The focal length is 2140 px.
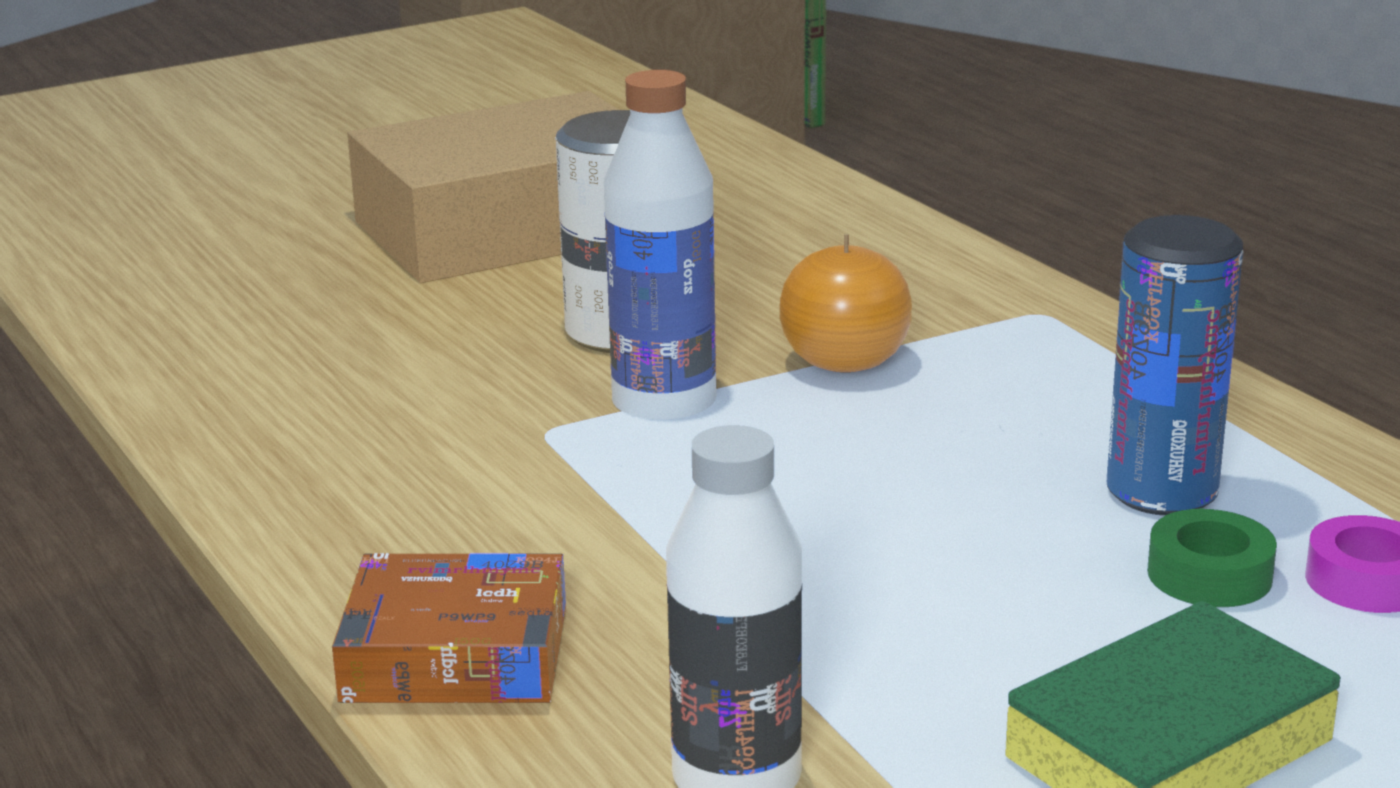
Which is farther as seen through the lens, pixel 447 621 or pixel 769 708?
pixel 447 621

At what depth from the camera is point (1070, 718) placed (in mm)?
803

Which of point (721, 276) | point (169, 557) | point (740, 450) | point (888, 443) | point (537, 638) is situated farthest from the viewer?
point (169, 557)

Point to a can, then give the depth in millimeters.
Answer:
(1173,363), 968 millimeters

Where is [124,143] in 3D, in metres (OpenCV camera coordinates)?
(-0.411, -0.179, 1.525)

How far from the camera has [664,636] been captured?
36.19 inches

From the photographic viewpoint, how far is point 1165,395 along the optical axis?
0.976m

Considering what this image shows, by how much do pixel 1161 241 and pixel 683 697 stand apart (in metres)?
0.323

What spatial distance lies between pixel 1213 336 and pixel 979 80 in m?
3.145

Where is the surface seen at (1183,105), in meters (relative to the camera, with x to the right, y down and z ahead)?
(0.880, -0.525, 3.887)

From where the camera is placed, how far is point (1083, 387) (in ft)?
3.719

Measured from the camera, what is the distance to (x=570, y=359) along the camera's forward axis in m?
1.179

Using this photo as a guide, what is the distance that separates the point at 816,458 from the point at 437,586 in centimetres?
23.9

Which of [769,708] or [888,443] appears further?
[888,443]

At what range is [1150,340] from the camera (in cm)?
96.8

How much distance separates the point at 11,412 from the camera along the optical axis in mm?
2816

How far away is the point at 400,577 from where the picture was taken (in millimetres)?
912

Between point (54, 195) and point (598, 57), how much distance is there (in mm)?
461
